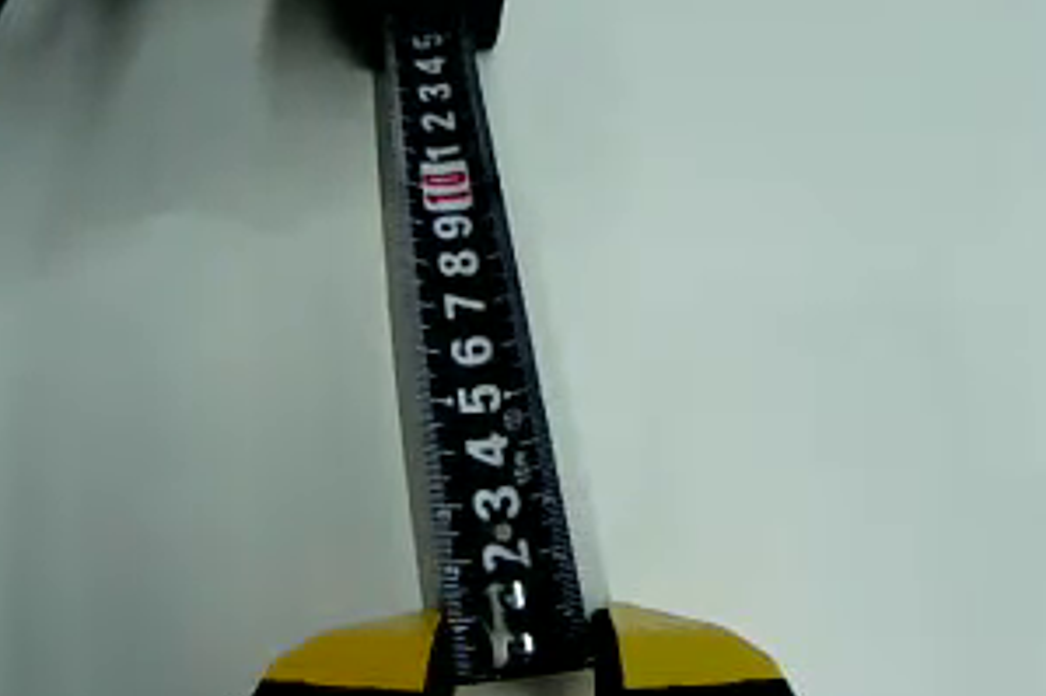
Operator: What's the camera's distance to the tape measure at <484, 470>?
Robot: 13 cm
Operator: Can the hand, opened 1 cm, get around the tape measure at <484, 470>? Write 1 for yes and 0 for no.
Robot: 0
